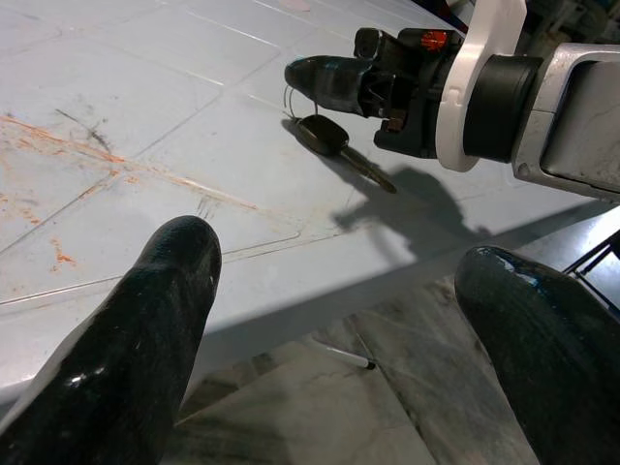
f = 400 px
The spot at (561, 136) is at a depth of 15 cm.
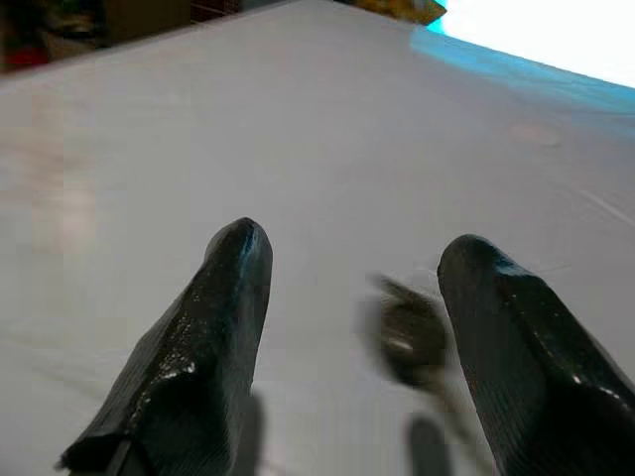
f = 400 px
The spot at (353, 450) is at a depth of 12 cm.
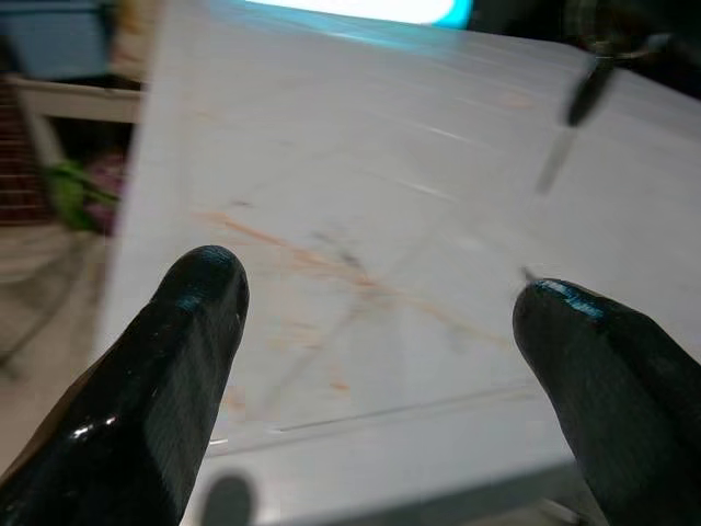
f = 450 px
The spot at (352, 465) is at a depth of 14 cm.
